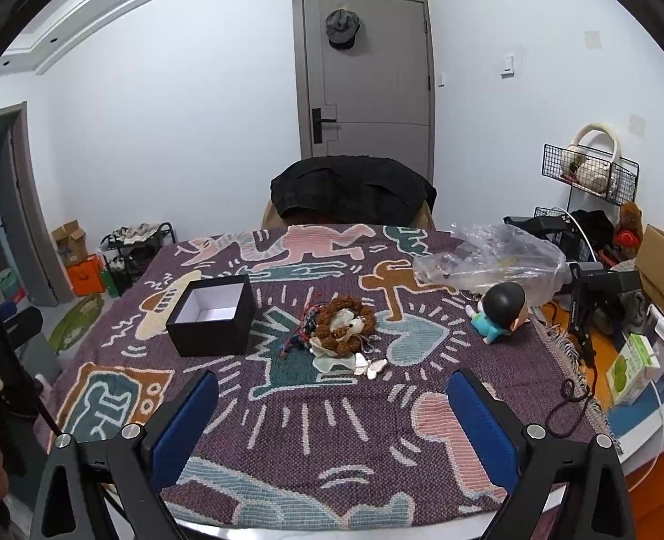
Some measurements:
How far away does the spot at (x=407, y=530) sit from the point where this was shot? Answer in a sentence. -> The z-distance from the camera to the spot at (x=407, y=530) is 15.4 centimetres.
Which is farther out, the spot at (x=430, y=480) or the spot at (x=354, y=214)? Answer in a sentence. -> Of the spot at (x=430, y=480) and the spot at (x=354, y=214), the one with the larger depth is the spot at (x=354, y=214).
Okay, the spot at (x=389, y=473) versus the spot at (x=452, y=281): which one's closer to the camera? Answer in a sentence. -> Out of the spot at (x=389, y=473) and the spot at (x=452, y=281), closest to the camera is the spot at (x=389, y=473).
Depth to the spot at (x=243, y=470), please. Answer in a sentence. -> Measured from the camera, the spot at (x=243, y=470) is 20.9 centimetres away.
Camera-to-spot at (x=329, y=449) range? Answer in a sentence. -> From the viewpoint of this photo, the spot at (x=329, y=449) is 23.3 centimetres away.
